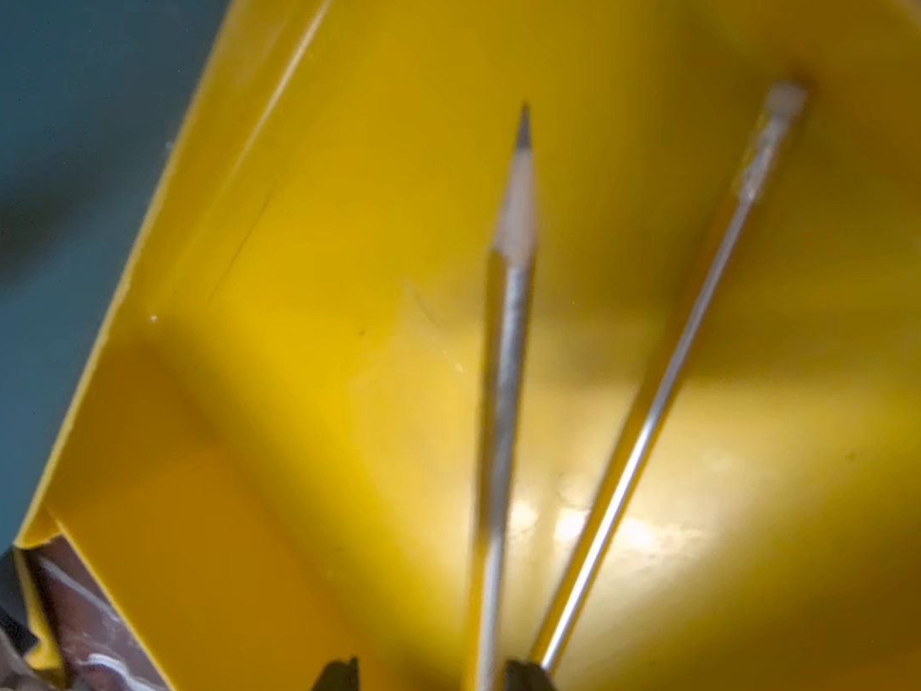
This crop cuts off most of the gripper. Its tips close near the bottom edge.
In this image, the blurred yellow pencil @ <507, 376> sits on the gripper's right.
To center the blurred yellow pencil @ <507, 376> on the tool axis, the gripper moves 0.02m right and 0.02m up.
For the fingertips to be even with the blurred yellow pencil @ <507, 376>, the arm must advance 0.06m.
